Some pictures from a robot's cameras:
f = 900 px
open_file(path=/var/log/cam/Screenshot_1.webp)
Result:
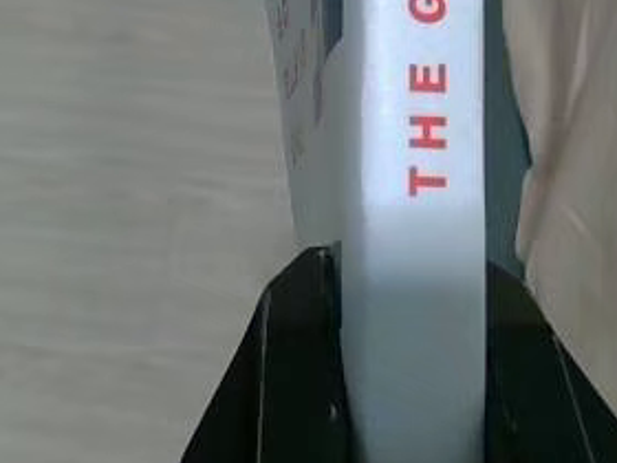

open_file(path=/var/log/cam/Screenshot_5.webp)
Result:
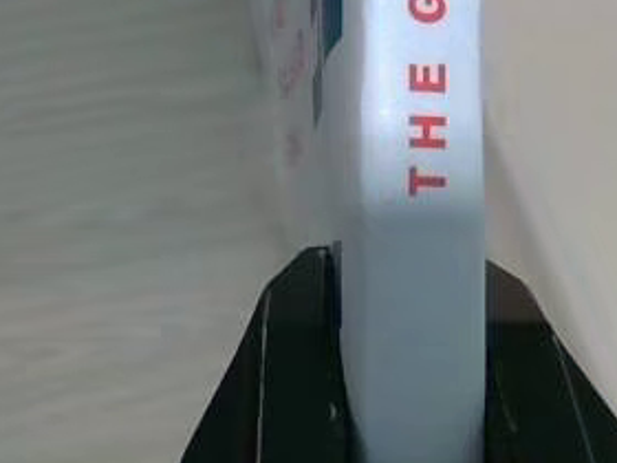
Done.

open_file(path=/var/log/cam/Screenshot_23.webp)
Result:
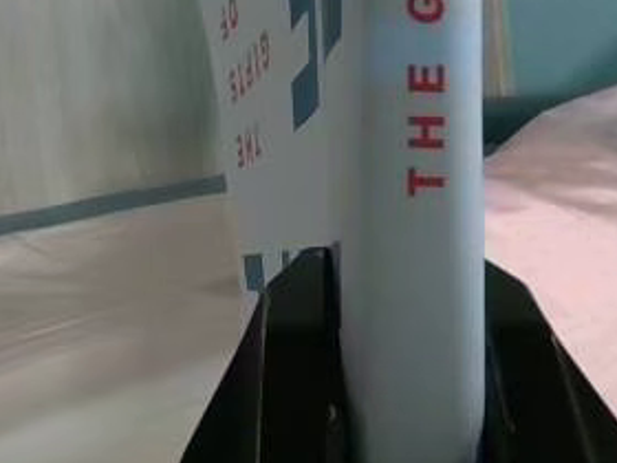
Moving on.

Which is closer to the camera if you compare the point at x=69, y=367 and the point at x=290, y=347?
the point at x=290, y=347
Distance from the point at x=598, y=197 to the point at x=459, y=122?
around 42.2 centimeters
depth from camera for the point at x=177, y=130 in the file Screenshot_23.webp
around 85.5 centimeters
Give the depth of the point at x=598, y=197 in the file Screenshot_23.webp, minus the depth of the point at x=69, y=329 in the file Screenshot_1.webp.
-34.7 centimeters
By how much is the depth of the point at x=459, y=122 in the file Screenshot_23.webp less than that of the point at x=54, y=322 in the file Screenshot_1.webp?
74.5 centimeters
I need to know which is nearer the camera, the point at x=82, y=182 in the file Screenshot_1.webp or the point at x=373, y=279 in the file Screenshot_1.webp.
the point at x=373, y=279 in the file Screenshot_1.webp
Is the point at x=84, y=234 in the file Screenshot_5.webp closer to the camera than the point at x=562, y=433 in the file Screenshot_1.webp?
no
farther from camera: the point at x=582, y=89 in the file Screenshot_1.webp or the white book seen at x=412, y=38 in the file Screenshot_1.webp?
the point at x=582, y=89 in the file Screenshot_1.webp
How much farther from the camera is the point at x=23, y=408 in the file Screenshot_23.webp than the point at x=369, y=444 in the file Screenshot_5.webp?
33.2 centimeters
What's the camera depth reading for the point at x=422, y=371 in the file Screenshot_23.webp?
around 7.4 centimeters
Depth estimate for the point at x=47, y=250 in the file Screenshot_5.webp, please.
around 87.8 centimeters
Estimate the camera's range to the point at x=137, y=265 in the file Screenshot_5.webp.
around 86.9 centimeters
